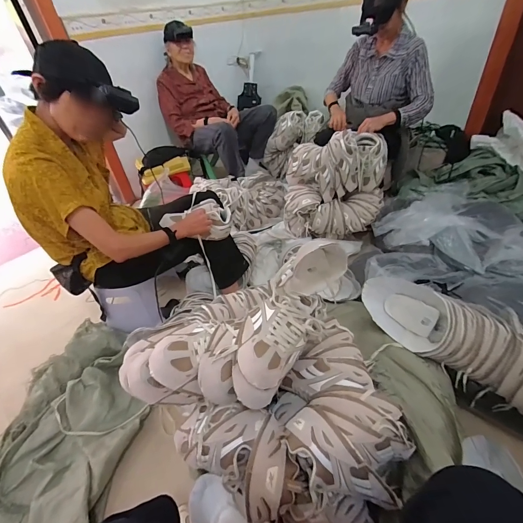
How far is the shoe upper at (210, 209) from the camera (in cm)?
104.5
